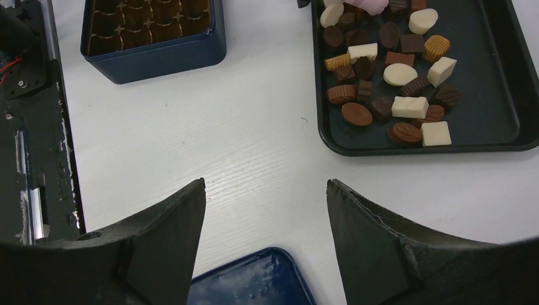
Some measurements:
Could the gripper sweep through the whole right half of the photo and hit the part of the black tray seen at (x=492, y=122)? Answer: Yes.
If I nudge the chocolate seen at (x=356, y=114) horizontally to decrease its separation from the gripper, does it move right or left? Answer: Left.
